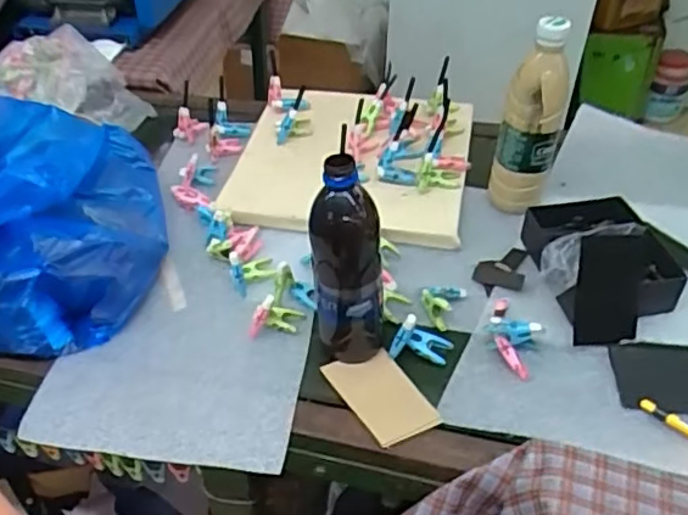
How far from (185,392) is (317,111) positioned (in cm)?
53.1

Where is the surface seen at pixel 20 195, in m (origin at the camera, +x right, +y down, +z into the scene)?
(-0.336, -0.064, 0.678)

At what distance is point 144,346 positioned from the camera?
0.696m

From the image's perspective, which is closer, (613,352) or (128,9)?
(613,352)

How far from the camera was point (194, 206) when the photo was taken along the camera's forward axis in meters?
0.865

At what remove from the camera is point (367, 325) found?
25.79 inches

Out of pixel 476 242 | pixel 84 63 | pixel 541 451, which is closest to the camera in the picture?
pixel 541 451

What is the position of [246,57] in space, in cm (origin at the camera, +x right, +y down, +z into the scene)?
(-31.3, -63.6, 216.4)

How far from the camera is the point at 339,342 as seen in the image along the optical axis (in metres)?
0.683

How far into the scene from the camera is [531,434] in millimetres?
619

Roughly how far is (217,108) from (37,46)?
0.341 metres

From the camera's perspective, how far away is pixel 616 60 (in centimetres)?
238.2

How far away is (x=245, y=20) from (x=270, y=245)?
0.843m

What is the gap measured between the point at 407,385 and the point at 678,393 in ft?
0.802

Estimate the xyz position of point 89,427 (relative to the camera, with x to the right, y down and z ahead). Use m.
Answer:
(-0.235, 0.158, 0.611)

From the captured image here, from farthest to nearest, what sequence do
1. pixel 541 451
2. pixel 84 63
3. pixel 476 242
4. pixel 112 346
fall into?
pixel 84 63 → pixel 476 242 → pixel 112 346 → pixel 541 451

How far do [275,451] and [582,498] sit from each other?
25.0cm

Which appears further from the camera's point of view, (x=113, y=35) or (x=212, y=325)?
(x=113, y=35)

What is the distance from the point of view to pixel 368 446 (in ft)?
2.034

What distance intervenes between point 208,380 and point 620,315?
41.0cm

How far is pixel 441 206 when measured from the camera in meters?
0.856

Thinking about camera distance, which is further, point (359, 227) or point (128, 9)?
point (128, 9)

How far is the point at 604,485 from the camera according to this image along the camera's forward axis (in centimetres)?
56.6
